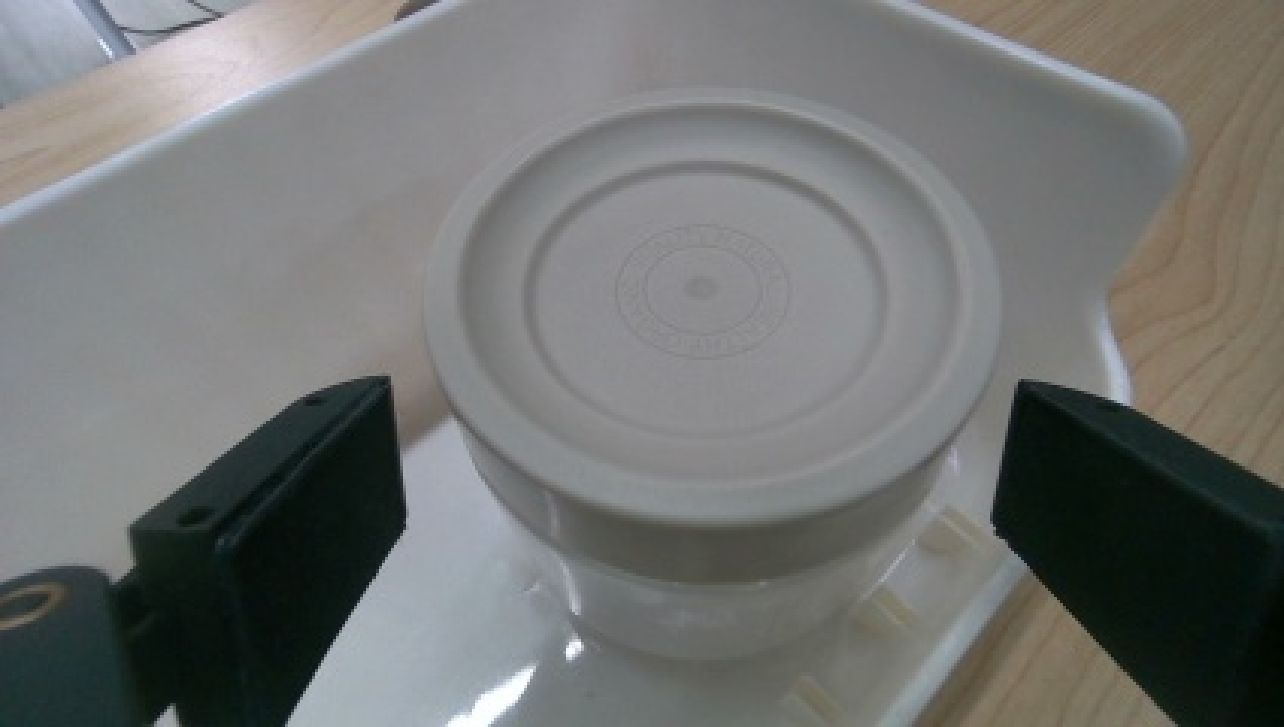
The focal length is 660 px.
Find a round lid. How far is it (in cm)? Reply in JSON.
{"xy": [716, 310], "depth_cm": 9.3}
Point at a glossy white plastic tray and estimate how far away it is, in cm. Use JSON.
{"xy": [210, 265], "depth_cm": 12.7}
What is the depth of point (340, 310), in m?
0.15
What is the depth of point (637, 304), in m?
0.09
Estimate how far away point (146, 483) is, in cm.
14.2
